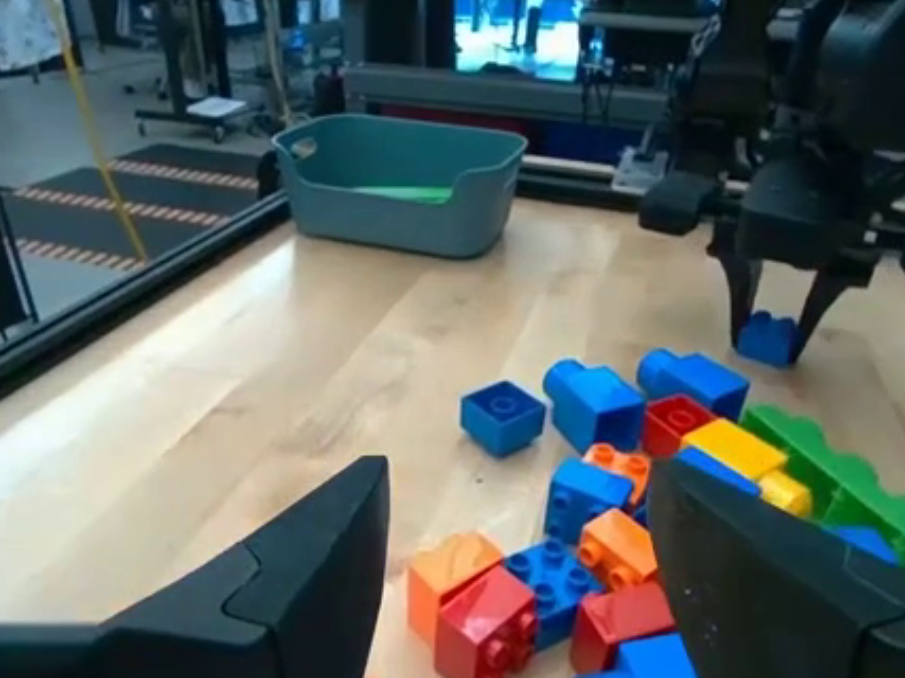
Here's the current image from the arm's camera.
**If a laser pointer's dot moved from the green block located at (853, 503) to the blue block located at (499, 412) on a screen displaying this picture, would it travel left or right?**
left

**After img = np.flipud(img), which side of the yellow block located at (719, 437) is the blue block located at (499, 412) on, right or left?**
left

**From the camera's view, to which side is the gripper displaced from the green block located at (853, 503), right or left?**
left

